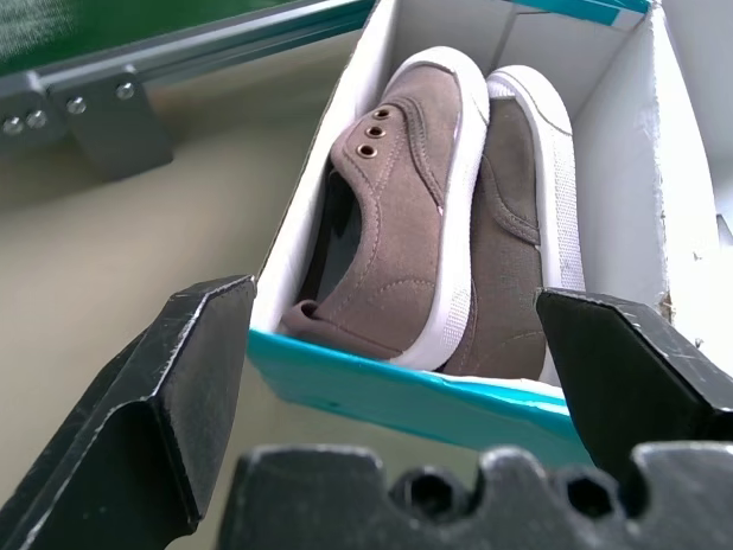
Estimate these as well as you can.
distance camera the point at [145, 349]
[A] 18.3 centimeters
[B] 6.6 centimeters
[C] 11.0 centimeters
B
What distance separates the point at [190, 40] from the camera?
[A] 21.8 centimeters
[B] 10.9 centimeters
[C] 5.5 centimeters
A
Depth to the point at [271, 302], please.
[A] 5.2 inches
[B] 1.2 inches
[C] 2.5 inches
A
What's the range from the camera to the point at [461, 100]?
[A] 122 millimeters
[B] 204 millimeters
B
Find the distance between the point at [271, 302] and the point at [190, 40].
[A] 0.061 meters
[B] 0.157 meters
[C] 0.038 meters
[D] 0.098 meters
B
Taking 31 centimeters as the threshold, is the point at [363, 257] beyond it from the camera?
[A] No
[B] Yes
A
